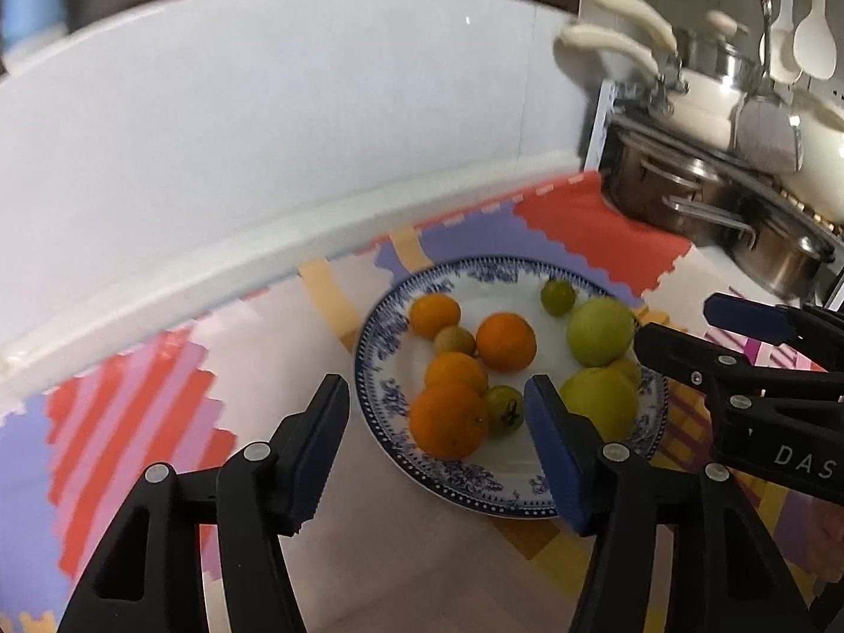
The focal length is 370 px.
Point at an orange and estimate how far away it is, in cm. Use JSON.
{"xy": [448, 422], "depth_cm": 16.5}
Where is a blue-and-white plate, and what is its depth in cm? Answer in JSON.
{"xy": [501, 481], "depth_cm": 17.2}
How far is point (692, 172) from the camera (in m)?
0.326
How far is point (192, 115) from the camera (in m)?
0.182
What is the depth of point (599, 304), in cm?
23.4
